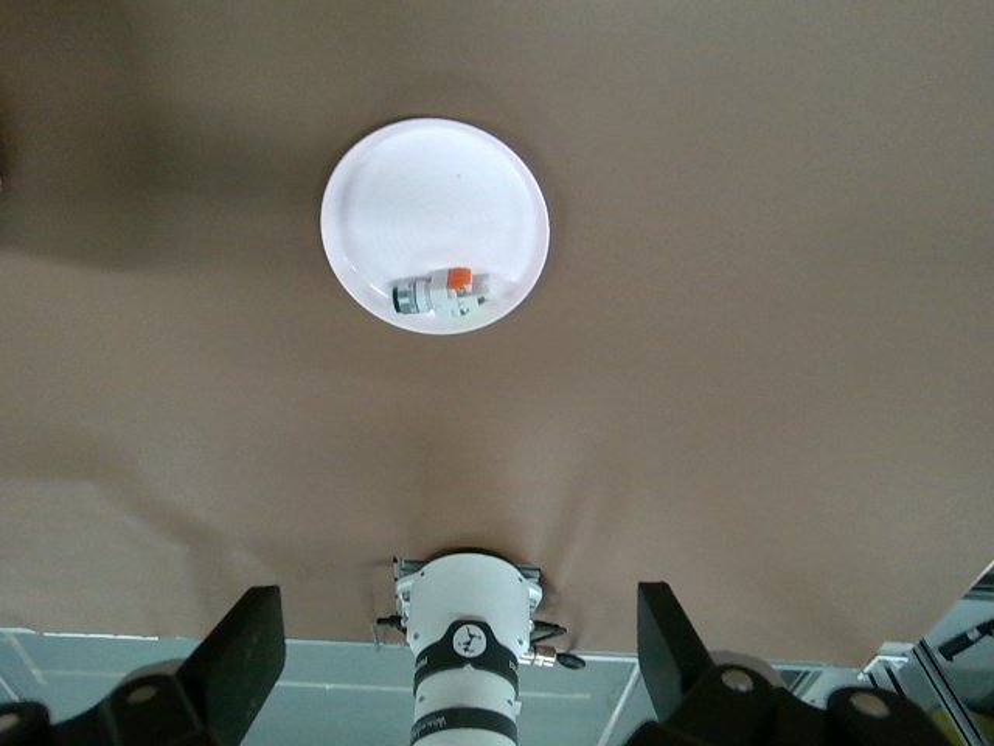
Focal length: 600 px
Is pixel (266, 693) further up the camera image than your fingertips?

No

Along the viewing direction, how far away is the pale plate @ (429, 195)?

48.2 cm

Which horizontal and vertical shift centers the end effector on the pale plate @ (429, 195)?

Left by 4.3 cm and up by 16.6 cm

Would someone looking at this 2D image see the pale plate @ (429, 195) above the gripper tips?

Yes

